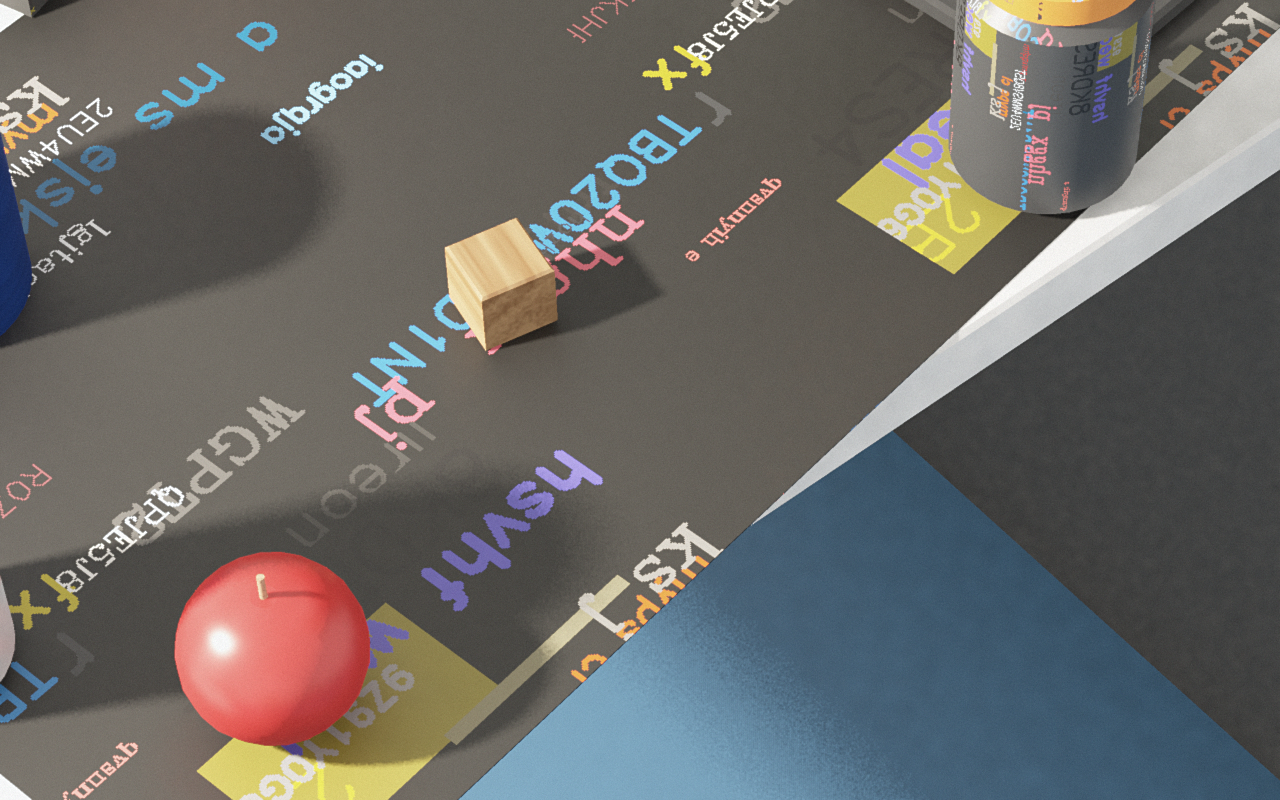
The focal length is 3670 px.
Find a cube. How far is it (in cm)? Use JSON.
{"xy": [501, 283], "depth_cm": 124.1}
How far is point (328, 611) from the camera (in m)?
1.129
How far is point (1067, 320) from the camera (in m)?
2.036
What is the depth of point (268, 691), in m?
1.121
